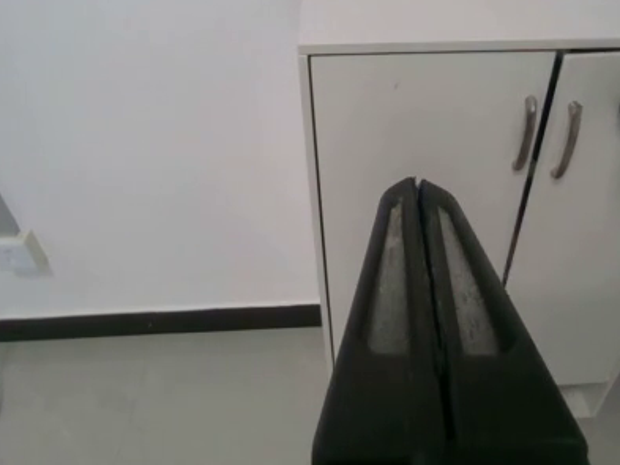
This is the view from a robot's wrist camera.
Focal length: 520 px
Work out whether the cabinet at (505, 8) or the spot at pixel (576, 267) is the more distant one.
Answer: The spot at pixel (576, 267).
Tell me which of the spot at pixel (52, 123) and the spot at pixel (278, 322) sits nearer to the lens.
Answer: The spot at pixel (52, 123).
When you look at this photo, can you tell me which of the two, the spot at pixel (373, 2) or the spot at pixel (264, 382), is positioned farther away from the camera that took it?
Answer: The spot at pixel (264, 382).
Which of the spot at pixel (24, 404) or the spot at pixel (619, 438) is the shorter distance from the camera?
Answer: The spot at pixel (619, 438).
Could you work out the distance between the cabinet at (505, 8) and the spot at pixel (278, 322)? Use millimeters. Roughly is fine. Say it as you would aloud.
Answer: Eight hundred thirty-four millimetres.
